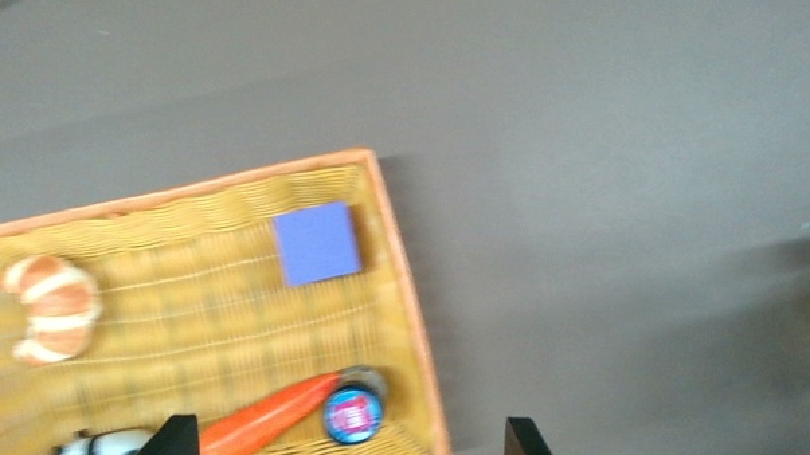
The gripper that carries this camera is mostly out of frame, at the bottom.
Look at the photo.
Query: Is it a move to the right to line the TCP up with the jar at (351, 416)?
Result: Nope
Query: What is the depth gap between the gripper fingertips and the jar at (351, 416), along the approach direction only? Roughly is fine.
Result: About 24 cm
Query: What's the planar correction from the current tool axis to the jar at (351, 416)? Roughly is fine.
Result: Left by 2 cm, then down by 9 cm
